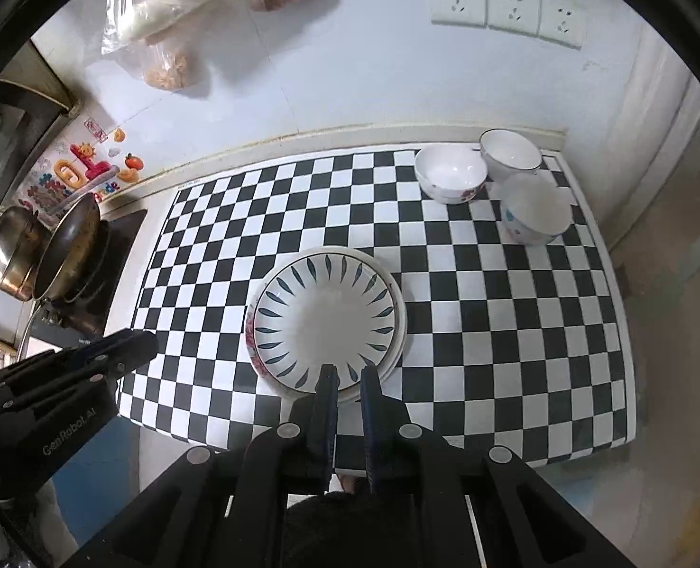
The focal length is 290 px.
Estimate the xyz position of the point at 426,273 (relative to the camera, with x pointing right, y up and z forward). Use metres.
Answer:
(0.105, 0.015, 0.396)

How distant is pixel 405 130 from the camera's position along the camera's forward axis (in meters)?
0.495

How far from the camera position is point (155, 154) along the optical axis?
1.767ft

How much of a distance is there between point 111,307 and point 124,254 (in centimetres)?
13.8

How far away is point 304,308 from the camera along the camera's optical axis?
38.7 centimetres

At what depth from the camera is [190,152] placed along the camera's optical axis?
0.552 m

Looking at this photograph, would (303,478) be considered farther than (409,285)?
No

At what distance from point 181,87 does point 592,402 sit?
810 mm

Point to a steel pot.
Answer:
(7,252)

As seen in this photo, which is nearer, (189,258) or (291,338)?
(291,338)

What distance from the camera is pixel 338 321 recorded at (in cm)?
37.0

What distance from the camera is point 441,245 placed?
410 mm

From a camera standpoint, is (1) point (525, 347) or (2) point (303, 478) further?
(1) point (525, 347)

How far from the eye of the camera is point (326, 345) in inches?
14.11

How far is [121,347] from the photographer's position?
0.126 metres

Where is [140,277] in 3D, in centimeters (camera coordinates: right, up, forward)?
(-44.7, 2.1, 51.0)

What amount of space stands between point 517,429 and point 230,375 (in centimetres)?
39.3

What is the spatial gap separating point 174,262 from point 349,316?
0.377 meters
